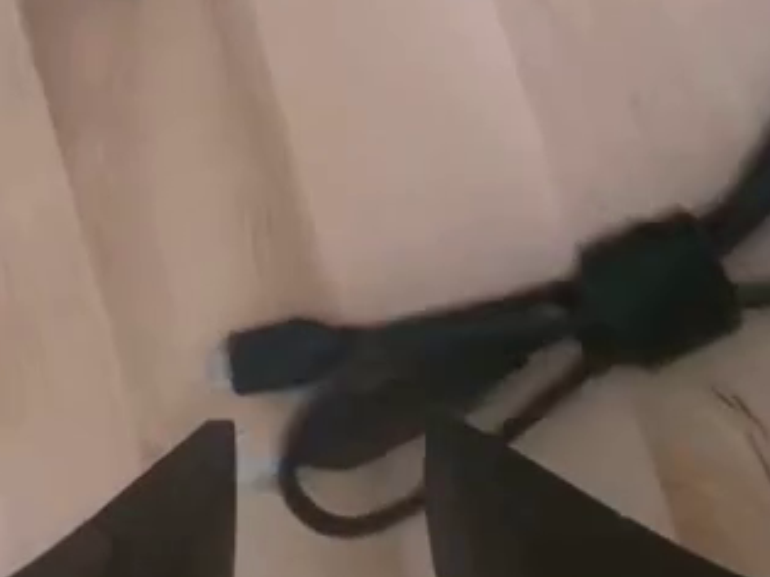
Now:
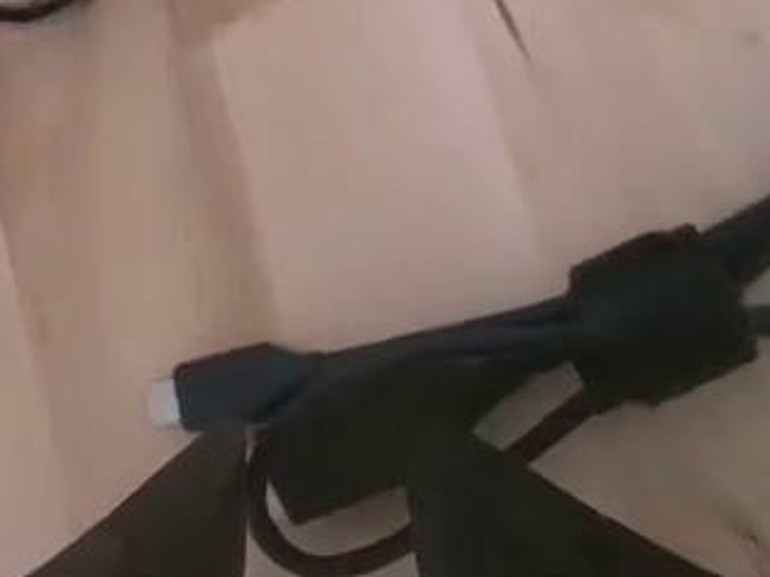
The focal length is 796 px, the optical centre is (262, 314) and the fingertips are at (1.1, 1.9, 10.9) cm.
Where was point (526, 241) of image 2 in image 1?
[544, 180]
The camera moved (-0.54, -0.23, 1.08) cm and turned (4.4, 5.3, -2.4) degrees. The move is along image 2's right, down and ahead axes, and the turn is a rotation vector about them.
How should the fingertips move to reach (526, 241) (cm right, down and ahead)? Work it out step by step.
In image 1: (544, 180)
Lens distortion: small
Corrected for the turn = (544, 180) rotated by (-4.4, -5.3, 2.4) degrees = (465, 255)
Shift in x = 465 - 526 = -61 px
Pixels from centre = 465 - 262 = 203 px
Depth = (focal length * move right - pixels from centre * move ahead) / shift = (796 * (-0.54) - 203 * 1.08) / (-61) = (-429.84 - 219.24) / (-61) = -649.08 / (-61) = 10.6 cm
Right of the camera = (x - centre x) * depth / focal length = (526 - 262) * 10.6 / 796 = 3.5 cm
Down from the camera = (y - centre y) * depth / focal length = (241 - 314) * 10.6 / 796 = -1.0 cm
Offset = (right, down, depth) - fingertips = (3.5, -1.0, 10.6) - (1.1, 1.9, 10.9) = (2.4, -2.9, -0.3) cm
If I closed now, would that point be between the fingertips? no
